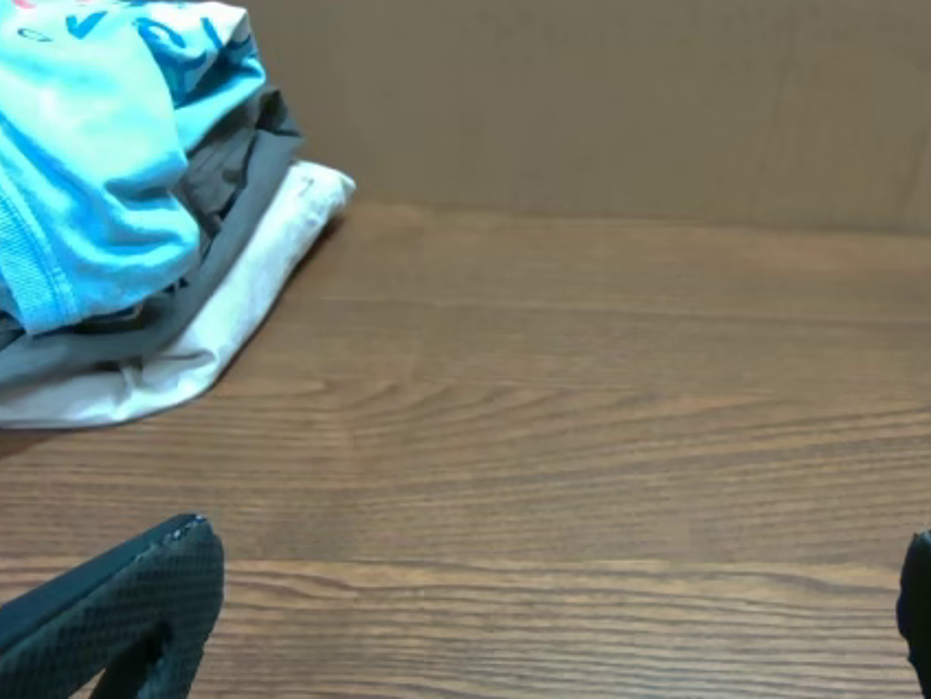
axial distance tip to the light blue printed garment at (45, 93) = 24cm.
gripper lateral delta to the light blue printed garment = Left by 22cm.
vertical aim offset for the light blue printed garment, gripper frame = Up by 2cm.
